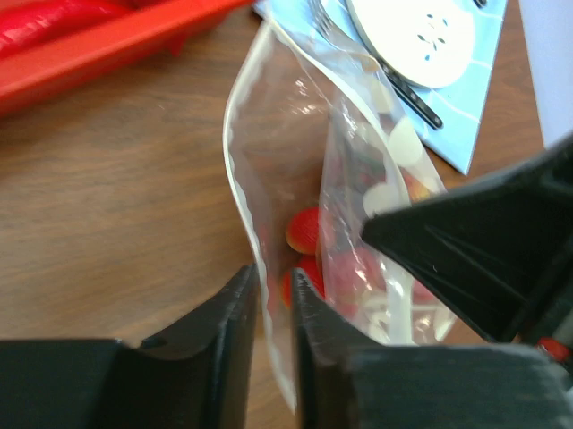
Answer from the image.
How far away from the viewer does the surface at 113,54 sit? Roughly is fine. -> 17 cm
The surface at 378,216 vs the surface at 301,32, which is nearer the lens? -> the surface at 378,216
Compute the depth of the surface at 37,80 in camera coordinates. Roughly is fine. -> 15 cm
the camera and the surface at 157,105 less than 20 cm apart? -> nope
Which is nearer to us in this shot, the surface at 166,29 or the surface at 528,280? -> the surface at 528,280
